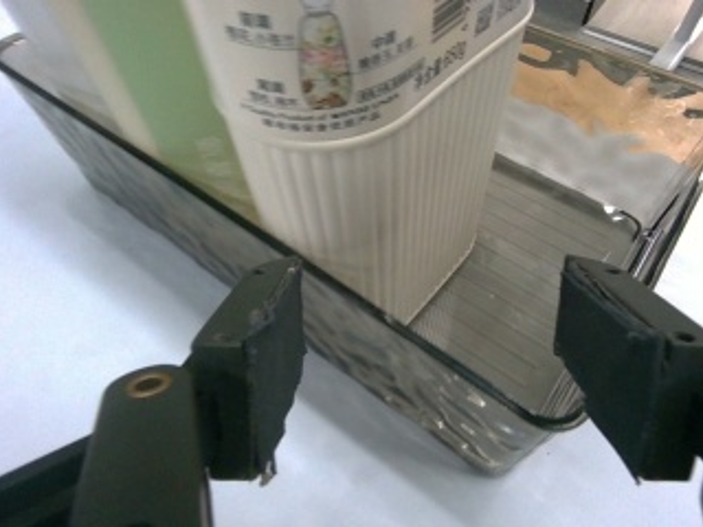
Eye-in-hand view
What is the distance between the camera and pixel (561, 481) (cm)? No need to be exact. Leave out the unit.
Answer: 17
Tell me the distance from the viewpoint to pixel (365, 367). Report lengths in cm. No need to be exact. Leave out the unit.
Answer: 17
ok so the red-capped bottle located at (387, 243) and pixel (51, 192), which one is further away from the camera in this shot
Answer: Not in view.
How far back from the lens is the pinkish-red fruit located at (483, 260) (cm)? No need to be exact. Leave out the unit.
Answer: Not found.
How far does the cream bottle located at (365, 165) lie from the point of view of this shot (cm)? No need to be exact. Leave out the unit.
Answer: 11
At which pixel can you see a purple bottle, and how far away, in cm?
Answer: No purple bottle visible.
